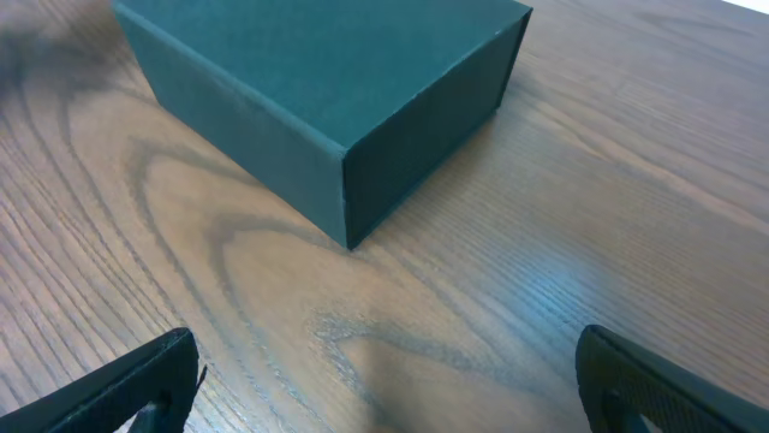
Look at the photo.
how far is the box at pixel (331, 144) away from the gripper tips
Approximately 0.105 m

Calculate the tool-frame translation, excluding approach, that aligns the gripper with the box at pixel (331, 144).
Left: 0.023 m and up: 0.027 m

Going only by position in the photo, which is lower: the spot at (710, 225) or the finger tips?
The finger tips

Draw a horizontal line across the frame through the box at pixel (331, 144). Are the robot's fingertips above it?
No

